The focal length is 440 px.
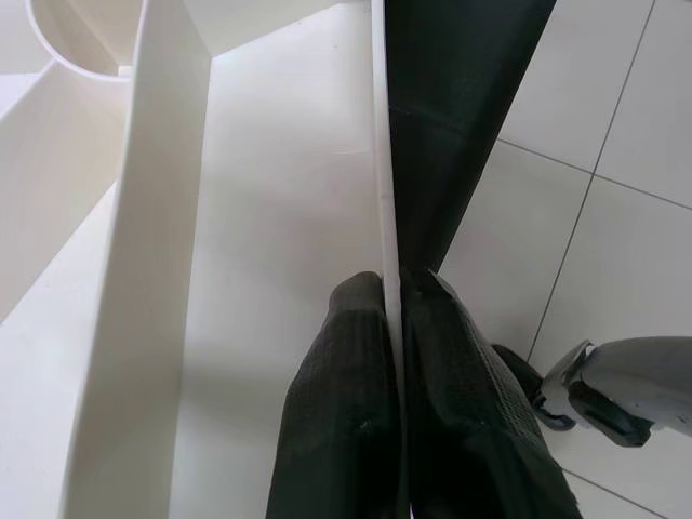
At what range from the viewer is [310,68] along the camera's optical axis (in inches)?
7.27

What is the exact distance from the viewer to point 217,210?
0.550 ft

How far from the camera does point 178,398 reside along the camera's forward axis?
0.467ft

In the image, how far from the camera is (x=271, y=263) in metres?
0.155

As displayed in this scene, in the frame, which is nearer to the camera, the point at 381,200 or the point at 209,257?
the point at 381,200

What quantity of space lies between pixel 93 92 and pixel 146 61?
0.086ft

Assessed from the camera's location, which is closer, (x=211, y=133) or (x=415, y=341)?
(x=415, y=341)

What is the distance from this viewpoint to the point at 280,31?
0.194 metres

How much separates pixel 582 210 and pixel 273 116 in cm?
83.3

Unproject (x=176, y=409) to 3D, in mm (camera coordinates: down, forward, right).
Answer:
(49, 141, -56)

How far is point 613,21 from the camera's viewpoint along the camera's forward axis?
89.3cm

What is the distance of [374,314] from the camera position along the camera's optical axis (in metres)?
0.073

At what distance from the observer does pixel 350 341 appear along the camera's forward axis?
0.068 m

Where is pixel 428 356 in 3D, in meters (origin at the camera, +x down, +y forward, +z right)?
(0.015, 0.065, 0.012)

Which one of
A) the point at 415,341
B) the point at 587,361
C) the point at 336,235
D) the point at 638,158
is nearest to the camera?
the point at 415,341

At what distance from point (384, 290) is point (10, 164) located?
6.13 inches

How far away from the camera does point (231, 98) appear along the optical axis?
18.8 centimetres

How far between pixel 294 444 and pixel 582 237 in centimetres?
91.2

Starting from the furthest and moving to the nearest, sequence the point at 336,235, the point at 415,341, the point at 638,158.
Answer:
the point at 638,158, the point at 336,235, the point at 415,341

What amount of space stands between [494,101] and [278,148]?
0.087 m

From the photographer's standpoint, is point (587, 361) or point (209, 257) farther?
point (587, 361)

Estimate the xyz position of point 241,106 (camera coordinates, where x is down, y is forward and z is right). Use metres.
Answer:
(-0.063, 0.186, -0.046)

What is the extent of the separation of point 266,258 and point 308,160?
42 millimetres
